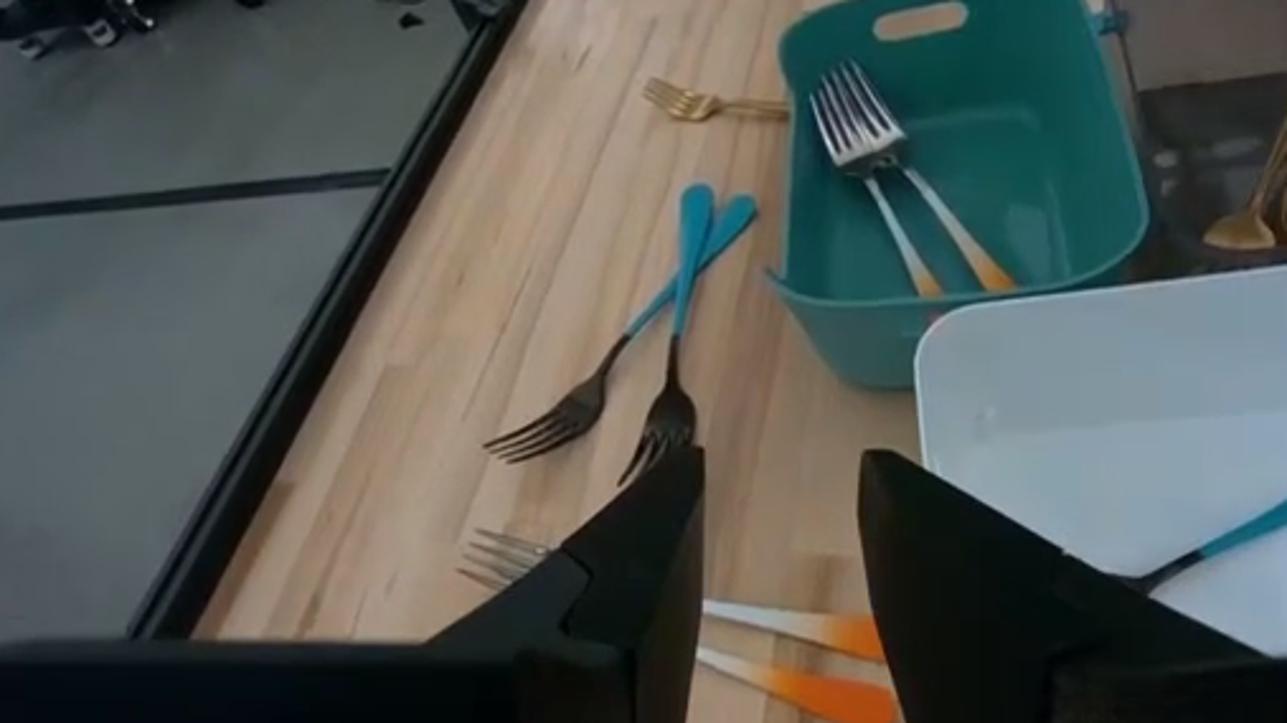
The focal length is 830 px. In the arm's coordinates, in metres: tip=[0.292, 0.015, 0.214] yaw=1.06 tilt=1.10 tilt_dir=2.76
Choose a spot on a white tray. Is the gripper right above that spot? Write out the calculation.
White tray: pixel (1097, 399)
Spot straight below the gripper: below the image
Offset right in the image ≈ 0.090 m
Offset up in the image ≈ 0.140 m
Image right, in the arm's axes = (cos(yaw), sin(yaw)) = (cos(1.06), sin(1.06)) = (0.489, 0.872)
Image up, in the arm's axes = (-sin(yaw), cos(yaw)) = (-0.872, 0.489)
Move = offset right · image right + offset up · image up = 0.090 · (0.489, 0.872) + 0.140 · (-0.872, 0.489) = (-0.078, 0.147) m
Target = tip + move = (0.292, 0.015) + (-0.078, 0.147) = (0.214, 0.162) m
Length of the move = √((-0.078)² + 0.147²) = 0.166 m
Lined up (within 0.02 m)? 0.166 ≥ 0.02, so no
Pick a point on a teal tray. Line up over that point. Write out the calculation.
Teal tray: pixel (958, 298)
Spot straight below the gripper: below the image
Offset right in the image ≈ 0.043 m
Offset up in the image ≈ 0.152 m
Image right, in the arm's axes = (cos(yaw), sin(yaw)) = (cos(1.06), sin(1.06)) = (0.489, 0.872)
Image up, in the arm's axes = (-sin(yaw), cos(yaw)) = (-0.872, 0.489)
Move = offset right · image right + offset up · image up = 0.043 · (0.489, 0.872) + 0.152 · (-0.872, 0.489) = (-0.112, 0.112) m
Target = tip + move = (0.292, 0.015) + (-0.112, 0.112) = (0.180, 0.127) m
Length of the move = √((-0.112)² + 0.112²) = 0.158 m
Lined up already (within 0.02 m)? 0.158 ≥ 0.02, so no
